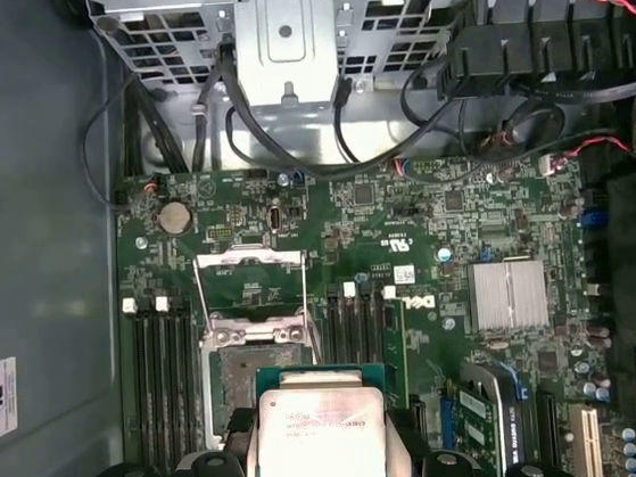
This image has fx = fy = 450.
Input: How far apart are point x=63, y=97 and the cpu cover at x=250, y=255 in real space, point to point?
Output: 137 mm.
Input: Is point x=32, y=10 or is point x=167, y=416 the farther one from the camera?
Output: Point x=167, y=416.
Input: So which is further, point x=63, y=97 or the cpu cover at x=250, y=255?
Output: The cpu cover at x=250, y=255.
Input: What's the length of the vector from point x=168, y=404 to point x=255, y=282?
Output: 94 mm.
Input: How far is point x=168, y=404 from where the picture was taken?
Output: 277 mm.
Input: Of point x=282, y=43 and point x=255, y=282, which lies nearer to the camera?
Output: Point x=282, y=43.
